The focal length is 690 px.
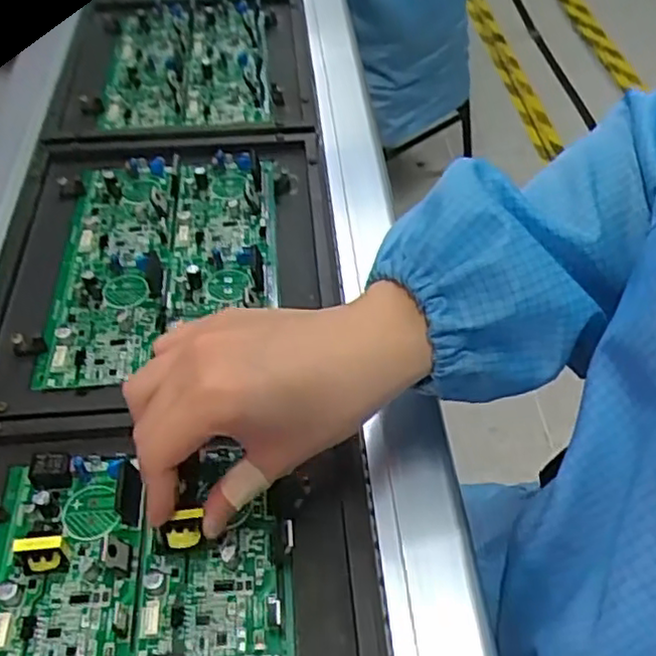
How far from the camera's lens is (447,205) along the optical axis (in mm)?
336

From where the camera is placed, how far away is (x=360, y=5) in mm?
1249

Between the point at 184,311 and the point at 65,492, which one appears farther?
the point at 184,311

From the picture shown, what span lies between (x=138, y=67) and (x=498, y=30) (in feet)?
6.605

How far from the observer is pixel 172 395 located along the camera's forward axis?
1.012ft

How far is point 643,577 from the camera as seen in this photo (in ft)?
0.870

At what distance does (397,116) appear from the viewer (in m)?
1.546

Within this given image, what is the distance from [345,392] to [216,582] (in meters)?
0.118

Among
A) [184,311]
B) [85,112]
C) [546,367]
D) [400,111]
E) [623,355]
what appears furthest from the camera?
[400,111]

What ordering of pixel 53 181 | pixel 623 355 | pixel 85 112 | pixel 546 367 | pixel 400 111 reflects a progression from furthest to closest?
pixel 400 111 > pixel 85 112 > pixel 53 181 > pixel 546 367 > pixel 623 355

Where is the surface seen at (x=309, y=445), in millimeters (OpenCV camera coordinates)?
(-9, 54, 322)

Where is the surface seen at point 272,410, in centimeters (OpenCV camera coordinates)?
(-2.5, 3.6, 30.5)

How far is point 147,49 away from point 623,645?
0.649 m

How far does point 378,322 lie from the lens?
33.0 centimetres

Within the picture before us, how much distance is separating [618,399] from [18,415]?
1.055 ft

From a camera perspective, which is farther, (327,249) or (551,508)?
(327,249)

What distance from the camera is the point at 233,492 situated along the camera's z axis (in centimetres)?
33.4

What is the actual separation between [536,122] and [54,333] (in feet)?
6.110

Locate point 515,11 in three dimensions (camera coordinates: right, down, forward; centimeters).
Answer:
(61.8, -104.3, 228.6)

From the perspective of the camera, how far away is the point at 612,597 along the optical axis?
0.272m

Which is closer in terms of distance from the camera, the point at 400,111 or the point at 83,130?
the point at 83,130

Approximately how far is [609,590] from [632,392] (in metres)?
0.086

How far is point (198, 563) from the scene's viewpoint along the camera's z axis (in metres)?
0.351
